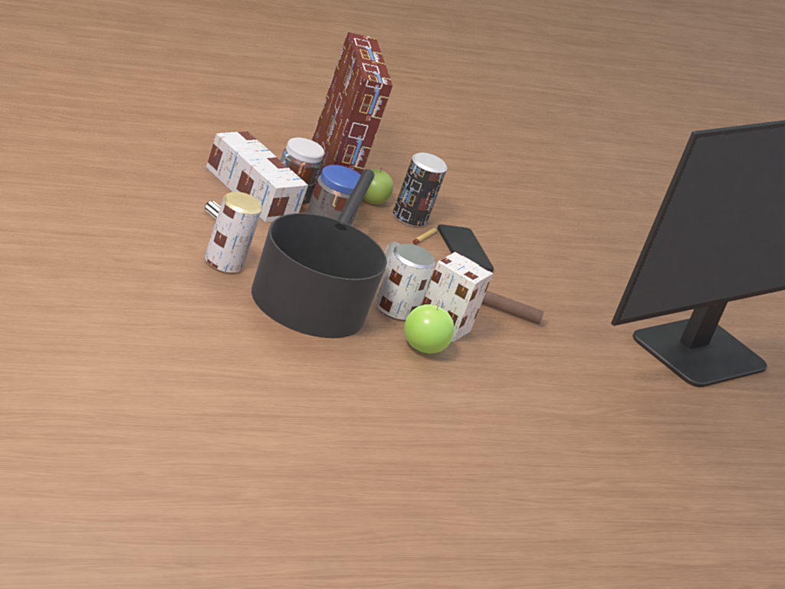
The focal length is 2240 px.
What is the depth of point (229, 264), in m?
3.675
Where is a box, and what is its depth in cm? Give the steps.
Location: (458, 291)
Edges: (428, 286), (479, 306)
Apparent span = sqrt((479 - 428)^2 + (306 - 286)^2) = 55 px
True span ≈ 9.1 cm
Depth = focal length * true span / apparent span = 2240 * 9.1 / 55 = 370.6 cm
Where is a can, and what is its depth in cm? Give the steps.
Location: (405, 281)
Edges: (392, 317), (418, 246)
Apparent span = sqrt((418 - 392)^2 + (317 - 246)^2) = 76 px
True span ≈ 12.6 cm
Depth = focal length * true span / apparent span = 2240 * 12.6 / 76 = 371.4 cm
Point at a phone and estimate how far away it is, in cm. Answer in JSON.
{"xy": [464, 245], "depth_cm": 402.8}
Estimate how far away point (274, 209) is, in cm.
387.8
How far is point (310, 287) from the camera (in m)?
3.555
